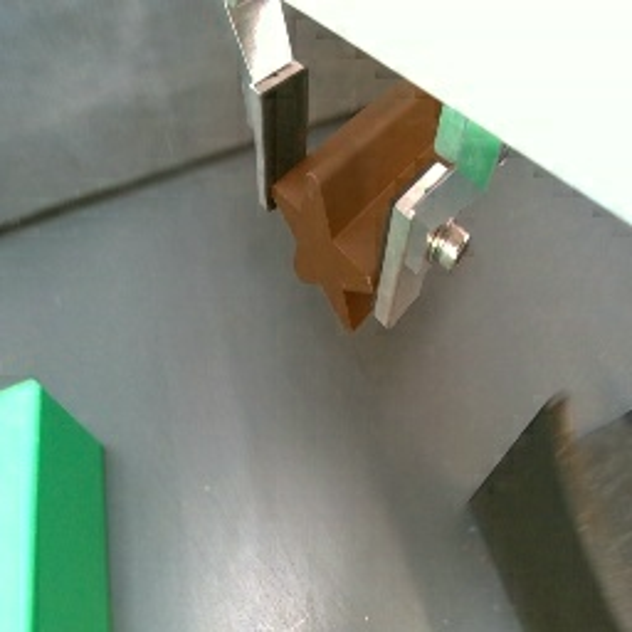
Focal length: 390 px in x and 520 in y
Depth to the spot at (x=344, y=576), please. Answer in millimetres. 157 mm
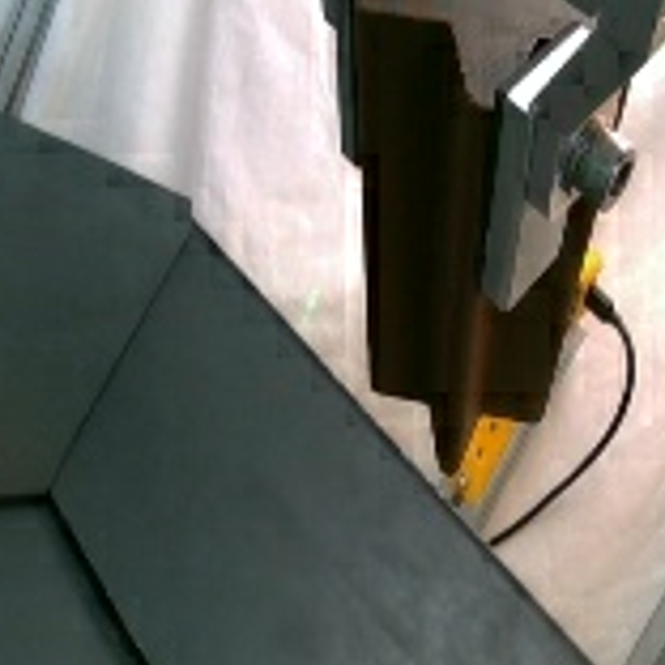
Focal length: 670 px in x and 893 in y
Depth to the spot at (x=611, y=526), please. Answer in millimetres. 505 mm
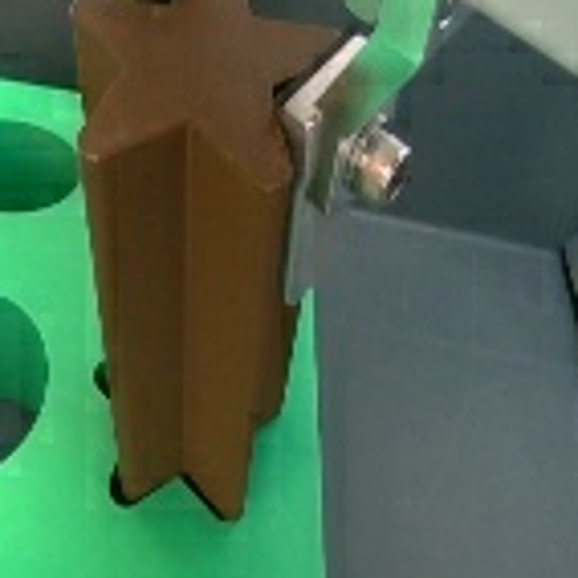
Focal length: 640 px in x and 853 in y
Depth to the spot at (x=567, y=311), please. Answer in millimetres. 327 mm
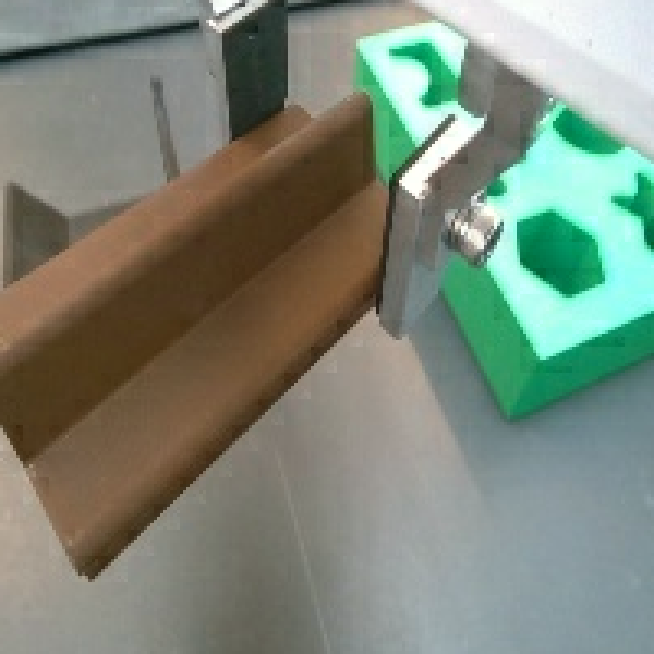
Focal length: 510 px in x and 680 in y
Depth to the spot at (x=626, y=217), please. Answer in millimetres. 312 mm
